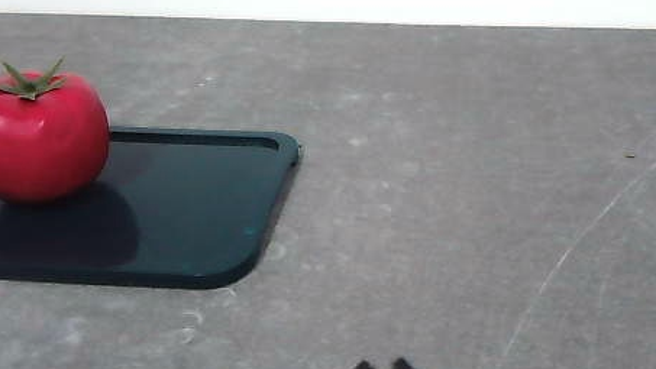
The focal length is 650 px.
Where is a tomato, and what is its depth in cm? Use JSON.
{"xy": [28, 133], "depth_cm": 34.4}
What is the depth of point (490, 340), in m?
0.296
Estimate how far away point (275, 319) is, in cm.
30.8
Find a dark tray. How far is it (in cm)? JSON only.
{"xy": [180, 211], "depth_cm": 37.6}
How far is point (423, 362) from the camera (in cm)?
28.5
